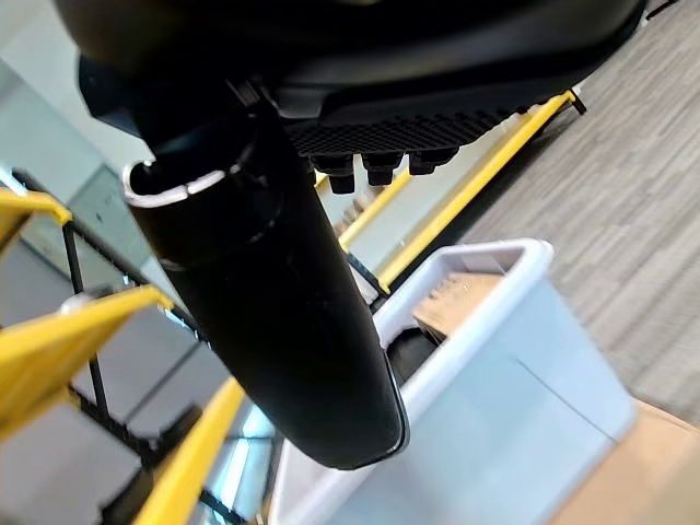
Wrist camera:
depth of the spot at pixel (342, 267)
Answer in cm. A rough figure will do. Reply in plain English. Depth: 6 centimeters.
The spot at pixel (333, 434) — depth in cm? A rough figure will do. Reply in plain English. It's about 7 centimeters away.
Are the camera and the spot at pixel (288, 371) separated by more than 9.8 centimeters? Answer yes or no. No
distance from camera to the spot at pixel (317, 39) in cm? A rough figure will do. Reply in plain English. It's about 4 centimeters away.
